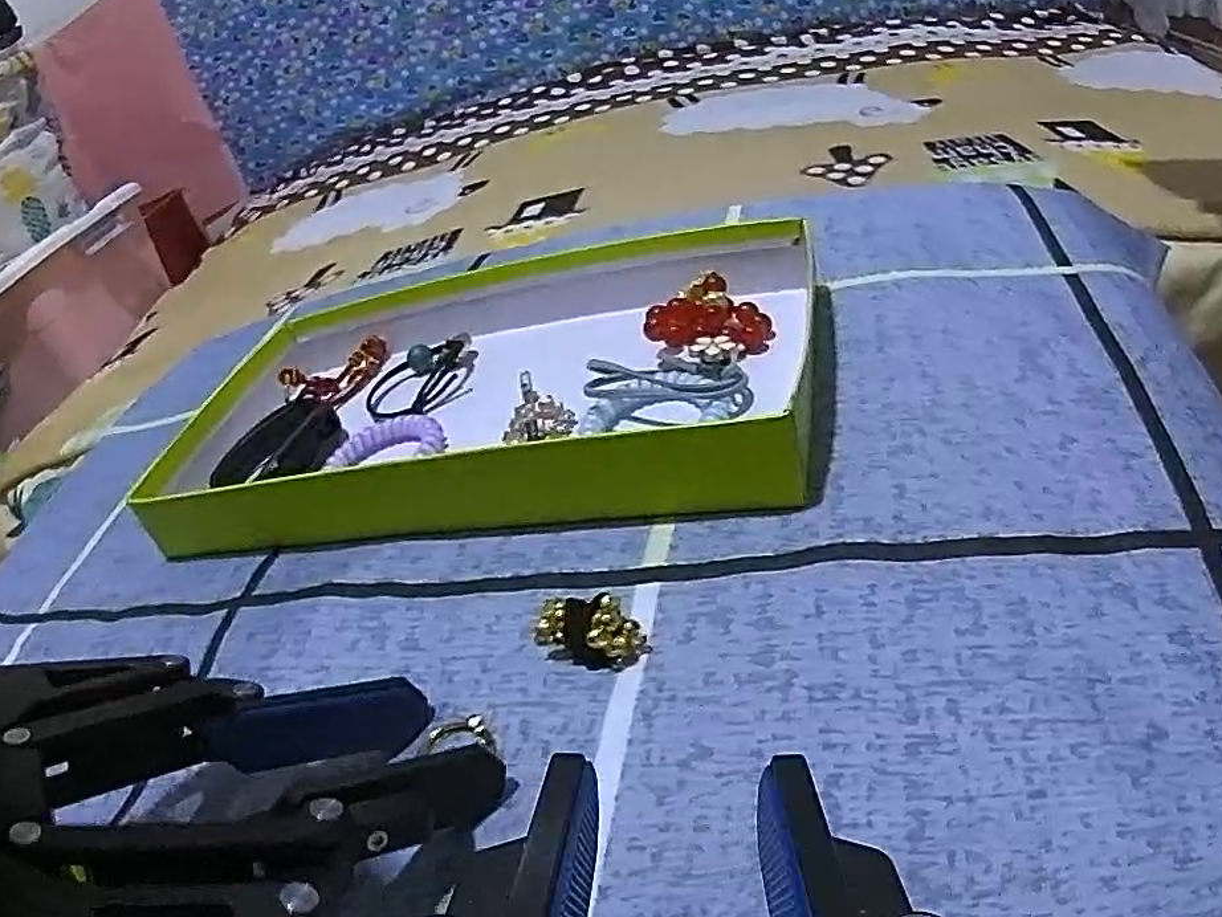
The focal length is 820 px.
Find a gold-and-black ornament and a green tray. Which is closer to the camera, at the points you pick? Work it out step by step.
Gold-and-black ornament: pixel (593, 630), depth ≈ 20.7 cm
Green tray: pixel (480, 493), depth ≈ 25.1 cm
Comparison: 20.7 < 25.1
Closer: gold-and-black ornament
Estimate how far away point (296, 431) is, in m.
0.314
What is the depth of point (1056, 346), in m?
0.264
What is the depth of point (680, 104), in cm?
98.6
